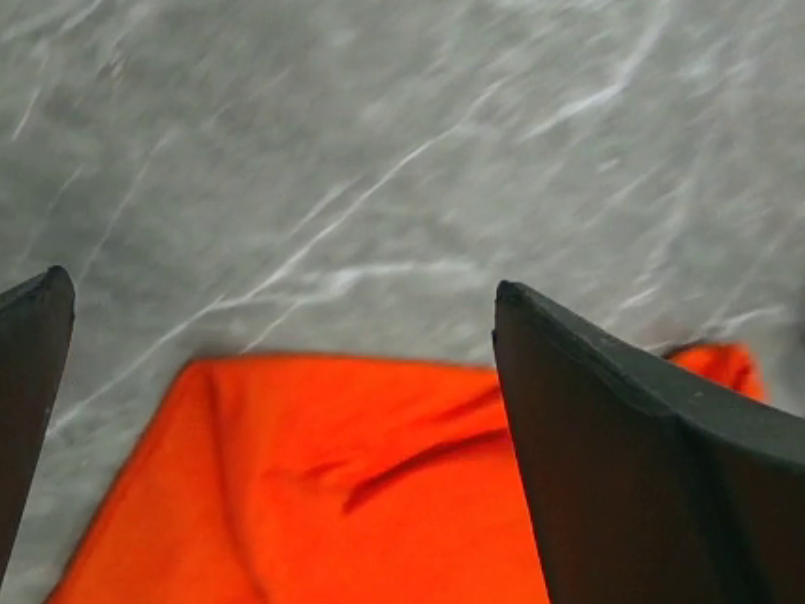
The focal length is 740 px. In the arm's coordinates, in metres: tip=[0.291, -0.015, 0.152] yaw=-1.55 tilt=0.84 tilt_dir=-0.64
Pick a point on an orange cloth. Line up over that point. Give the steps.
Orange cloth: at (326, 503)
Spot straight below the gripper: (75, 171)
Error right in the image ≈ 0.105 m
Error up in the image ≈ -0.174 m
Image right, in the arm's axes = (cos(yaw), sin(yaw)) = (cos(-1.55), sin(-1.55)) = (0.021, -1.000)
Image up, in the arm's axes = (-sin(yaw), cos(yaw)) = (1.000, 0.021)
Move = error right × image right + error up × image up = 0.105 × (0.021, -1.000) + (-0.174) × (1.000, 0.021) = (-0.172, -0.109) m
Goal = tip + move = (0.291, -0.015) + (-0.172, -0.109) = (0.119, -0.124) m
Length of the move = √((-0.172)² + (-0.109)²) = 0.204 m
Lined up to begin with (within 0.02 m)? 0.204 ≥ 0.02, so no
